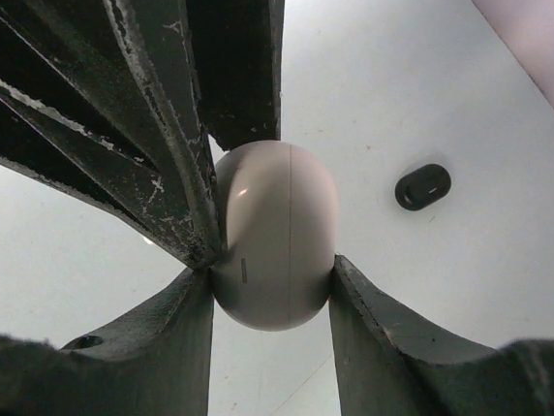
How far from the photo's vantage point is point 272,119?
0.135 metres

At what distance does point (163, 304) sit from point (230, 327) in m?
0.307

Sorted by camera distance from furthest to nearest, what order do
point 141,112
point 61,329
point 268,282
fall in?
1. point 61,329
2. point 268,282
3. point 141,112

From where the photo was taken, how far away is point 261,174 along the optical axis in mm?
112

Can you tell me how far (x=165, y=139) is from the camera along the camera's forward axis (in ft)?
0.294

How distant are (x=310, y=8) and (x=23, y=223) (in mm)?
378

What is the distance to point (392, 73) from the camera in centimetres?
48.6

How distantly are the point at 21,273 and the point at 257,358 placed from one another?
224 mm

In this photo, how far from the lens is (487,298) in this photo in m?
0.452

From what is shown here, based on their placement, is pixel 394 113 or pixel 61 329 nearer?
pixel 61 329

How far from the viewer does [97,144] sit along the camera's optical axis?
98mm

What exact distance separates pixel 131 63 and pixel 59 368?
0.178ft

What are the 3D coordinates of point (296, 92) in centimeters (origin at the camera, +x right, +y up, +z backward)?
(2.1, 12.5, -45.6)

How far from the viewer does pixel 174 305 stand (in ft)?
0.310

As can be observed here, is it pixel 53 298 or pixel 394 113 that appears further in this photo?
pixel 394 113

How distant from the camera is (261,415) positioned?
1.244 ft

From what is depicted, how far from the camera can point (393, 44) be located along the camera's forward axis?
49.5 cm

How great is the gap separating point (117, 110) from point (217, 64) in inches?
1.90

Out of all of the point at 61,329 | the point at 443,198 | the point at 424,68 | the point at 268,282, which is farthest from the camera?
the point at 424,68

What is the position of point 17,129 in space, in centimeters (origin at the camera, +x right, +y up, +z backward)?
(-6.1, 1.9, -9.8)

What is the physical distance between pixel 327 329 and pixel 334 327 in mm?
290

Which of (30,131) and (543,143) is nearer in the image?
(30,131)

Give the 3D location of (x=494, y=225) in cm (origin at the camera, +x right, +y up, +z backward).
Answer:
(24.7, -2.0, -47.2)
